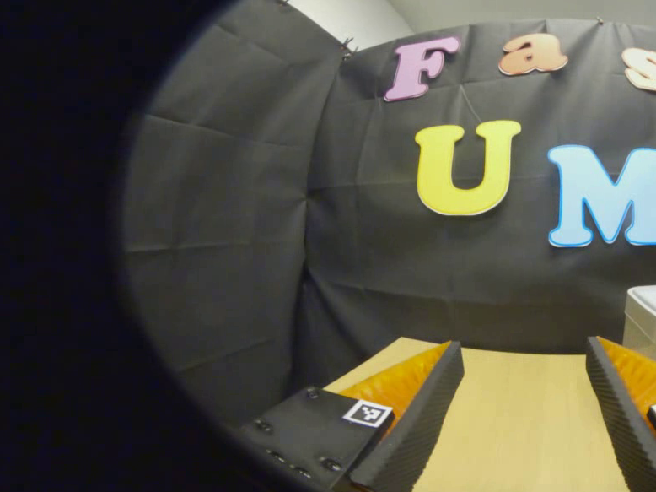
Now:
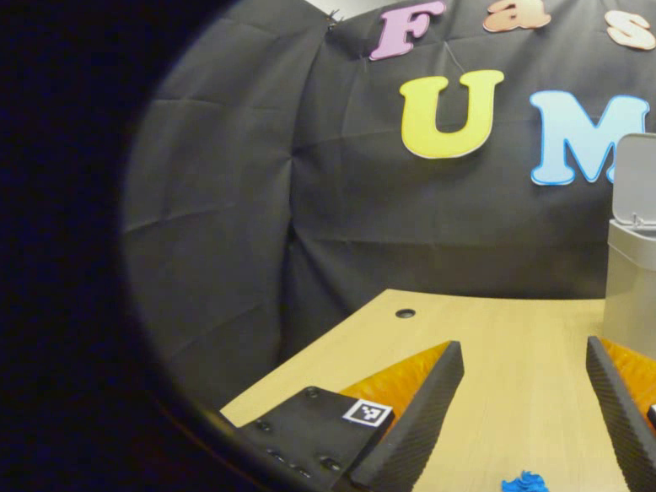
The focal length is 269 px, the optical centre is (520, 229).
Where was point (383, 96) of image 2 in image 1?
[398, 142]
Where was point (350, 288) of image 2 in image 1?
[365, 333]
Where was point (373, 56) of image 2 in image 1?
[387, 96]
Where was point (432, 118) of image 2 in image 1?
[448, 172]
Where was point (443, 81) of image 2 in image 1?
[459, 131]
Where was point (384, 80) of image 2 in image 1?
[399, 125]
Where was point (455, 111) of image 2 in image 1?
[472, 165]
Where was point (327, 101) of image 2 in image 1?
[342, 144]
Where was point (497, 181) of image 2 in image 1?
[515, 241]
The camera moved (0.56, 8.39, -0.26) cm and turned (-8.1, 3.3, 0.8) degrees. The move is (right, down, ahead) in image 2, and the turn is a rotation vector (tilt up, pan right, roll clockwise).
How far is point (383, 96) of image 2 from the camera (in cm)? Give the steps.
In image 1: (398, 142)
Lens distortion: too large to triangulate
Depth by eye ≈ 71.4 cm
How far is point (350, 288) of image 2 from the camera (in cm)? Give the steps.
In image 1: (365, 333)
Lens distortion: too large to triangulate
Depth by eye ≈ 84.7 cm
